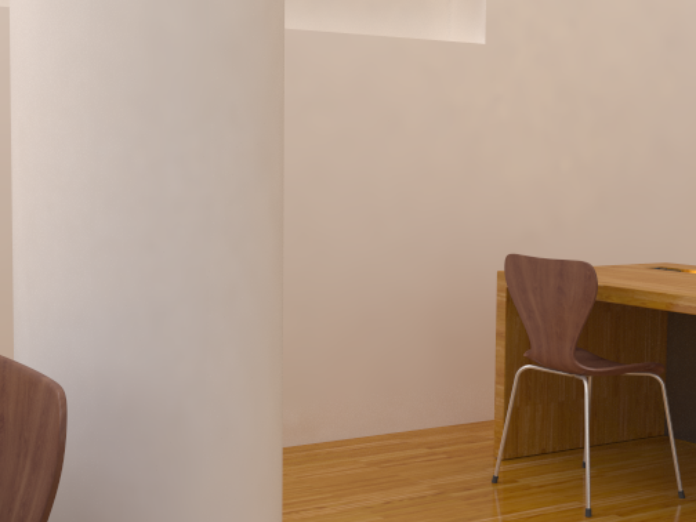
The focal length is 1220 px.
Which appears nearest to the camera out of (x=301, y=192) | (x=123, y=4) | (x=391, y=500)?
(x=123, y=4)

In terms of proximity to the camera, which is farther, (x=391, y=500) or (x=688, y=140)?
(x=688, y=140)

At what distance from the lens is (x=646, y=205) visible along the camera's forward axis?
16.0ft

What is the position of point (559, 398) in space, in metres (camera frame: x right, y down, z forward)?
(0.70, 0.45, 4.03)

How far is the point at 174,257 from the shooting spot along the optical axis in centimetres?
179

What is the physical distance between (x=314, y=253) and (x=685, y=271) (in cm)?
124

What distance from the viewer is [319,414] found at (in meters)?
4.16

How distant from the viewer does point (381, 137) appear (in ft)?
13.8

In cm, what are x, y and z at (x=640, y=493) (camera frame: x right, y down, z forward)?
(85, 68, 354)

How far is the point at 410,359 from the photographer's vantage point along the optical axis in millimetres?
4339

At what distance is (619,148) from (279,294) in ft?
10.2

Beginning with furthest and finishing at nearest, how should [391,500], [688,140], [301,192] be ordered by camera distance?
[688,140] > [301,192] > [391,500]

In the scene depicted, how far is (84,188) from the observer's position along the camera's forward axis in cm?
177

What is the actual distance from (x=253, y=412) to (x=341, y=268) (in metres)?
2.29

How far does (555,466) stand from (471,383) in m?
0.69

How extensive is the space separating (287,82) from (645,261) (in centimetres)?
176

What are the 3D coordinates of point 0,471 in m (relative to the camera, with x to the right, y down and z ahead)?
(-0.44, 0.27, 1.58)

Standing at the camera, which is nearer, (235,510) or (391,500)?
(235,510)

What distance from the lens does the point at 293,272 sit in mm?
4062

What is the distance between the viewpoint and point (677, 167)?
496 centimetres

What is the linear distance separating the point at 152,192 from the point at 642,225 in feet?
11.3

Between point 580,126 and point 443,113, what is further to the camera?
point 580,126

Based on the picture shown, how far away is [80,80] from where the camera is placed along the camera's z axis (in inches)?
69.4
